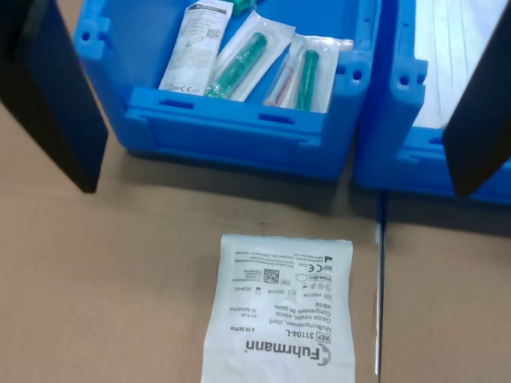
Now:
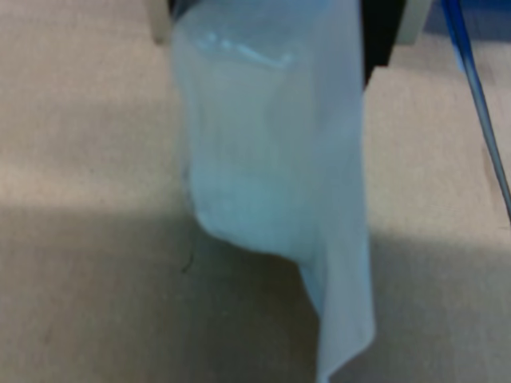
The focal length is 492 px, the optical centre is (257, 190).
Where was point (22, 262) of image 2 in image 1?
[178, 346]
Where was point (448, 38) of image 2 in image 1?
[376, 222]
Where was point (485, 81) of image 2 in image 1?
[387, 250]
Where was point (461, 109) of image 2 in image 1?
[373, 269]
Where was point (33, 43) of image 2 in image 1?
[172, 233]
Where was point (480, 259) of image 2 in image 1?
[364, 351]
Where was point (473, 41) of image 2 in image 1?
[389, 223]
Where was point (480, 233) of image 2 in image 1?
[366, 338]
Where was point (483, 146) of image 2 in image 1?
[378, 291]
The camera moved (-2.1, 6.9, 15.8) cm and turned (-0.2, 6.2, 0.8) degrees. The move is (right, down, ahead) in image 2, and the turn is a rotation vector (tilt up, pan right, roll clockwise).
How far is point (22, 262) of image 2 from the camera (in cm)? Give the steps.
In image 1: (178, 346)
Lens distortion: small
Corrected for the turn = (178, 346) rotated by (0.2, -6.2, -0.8) degrees = (125, 349)
Shift in x = 125 − 22 = 103 px
Pixels from centre = 125 − 257 = -132 px
Depth = (focal length × move right − pixels from centre × move ahead) / shift = (492 × (-2.1) − (-132) × 15.8) / 103 = (-1033.2 − (-2085.6)) / 103 = 1052.4 / 103 = 10.2 cm
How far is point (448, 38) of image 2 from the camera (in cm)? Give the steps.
In image 1: (376, 222)
Lens distortion: small
Corrected for the turn = (376, 222) rotated by (0.2, -6.2, -0.8) degrees = (321, 218)
Shift in y = 218 − 38 = 180 px
Pixels from centre = 218 − 190 = 28 px
Depth = (focal length × move down − pixels from centre × move ahead) / shift = (492 × 6.9 − 28 × 15.8) / 180 = (3394.8 − 442.4) / 180 = 2952.4 / 180 = 16.4 cm
